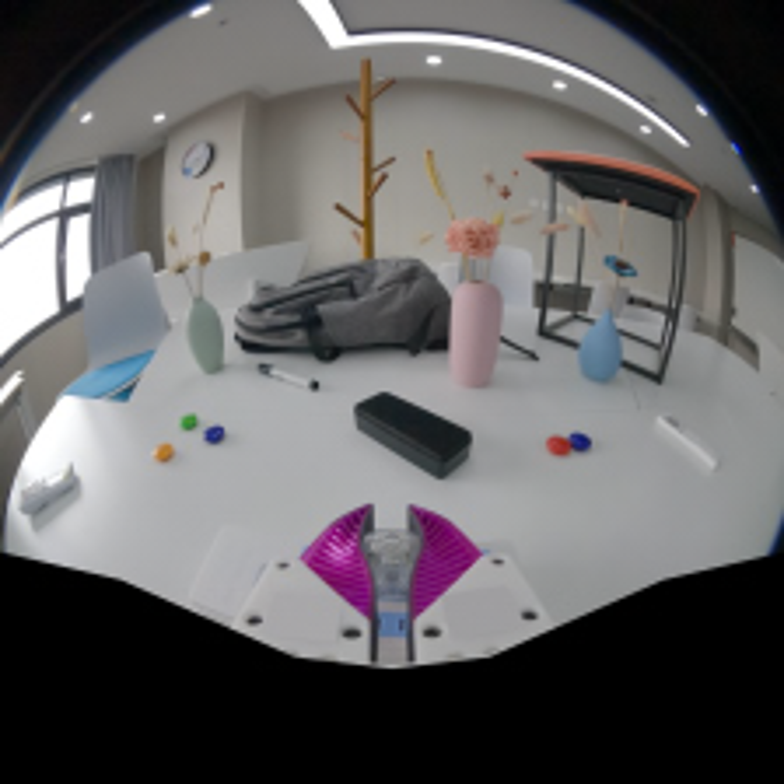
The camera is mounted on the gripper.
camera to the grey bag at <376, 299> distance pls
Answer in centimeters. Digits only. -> 54.2
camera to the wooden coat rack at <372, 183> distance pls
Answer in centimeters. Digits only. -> 93.5
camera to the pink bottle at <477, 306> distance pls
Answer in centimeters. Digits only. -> 40.0
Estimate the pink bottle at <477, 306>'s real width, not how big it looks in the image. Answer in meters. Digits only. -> 0.067
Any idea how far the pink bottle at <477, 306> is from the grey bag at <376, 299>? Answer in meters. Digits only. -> 0.210
